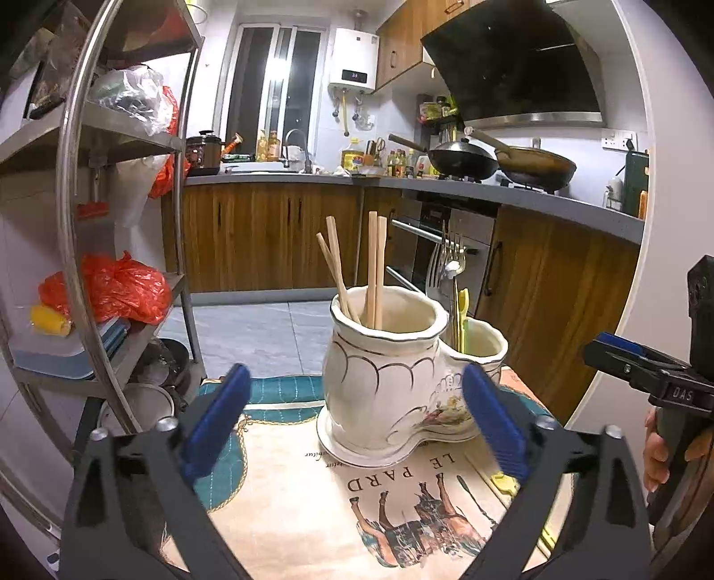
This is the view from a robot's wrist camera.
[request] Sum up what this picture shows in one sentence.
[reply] A gripper with two dark, blue-padded fingers faces a white ceramic utensil holder on a printed cloth in a kitchen.
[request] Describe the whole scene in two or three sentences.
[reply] In a kitchen, a white two-part ceramic holder with chopsticks and other utensils stands on a cloth printed with horses. Behind it are wood-fronted cabinets, a counter with two pans under a black range hood, and a window above the sink. A metal shelf with bags and containers is on the left, and a hand holding a black device is at the right edge.
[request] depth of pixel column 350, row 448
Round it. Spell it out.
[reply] Eight inches.
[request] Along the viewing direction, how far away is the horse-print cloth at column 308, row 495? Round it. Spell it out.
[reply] Seven inches.
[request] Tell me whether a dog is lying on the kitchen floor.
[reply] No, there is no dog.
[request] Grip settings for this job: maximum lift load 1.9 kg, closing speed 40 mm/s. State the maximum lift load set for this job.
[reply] 1.9 kg
